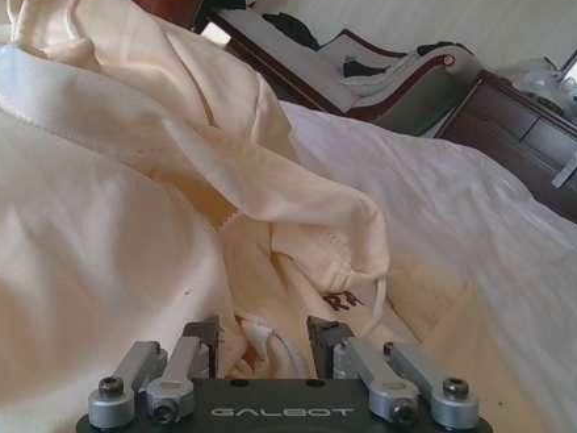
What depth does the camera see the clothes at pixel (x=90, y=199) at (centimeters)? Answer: 23.2 centimeters, roughly.
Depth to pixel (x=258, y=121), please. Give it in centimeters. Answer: 36.1 centimeters or so.
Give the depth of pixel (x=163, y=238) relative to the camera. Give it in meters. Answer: It's about 0.245 meters away.
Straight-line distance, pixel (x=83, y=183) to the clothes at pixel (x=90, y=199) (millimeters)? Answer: Roughly 8 millimeters.
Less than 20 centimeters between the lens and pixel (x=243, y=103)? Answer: No
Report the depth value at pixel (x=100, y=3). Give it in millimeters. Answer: About 358 millimeters.
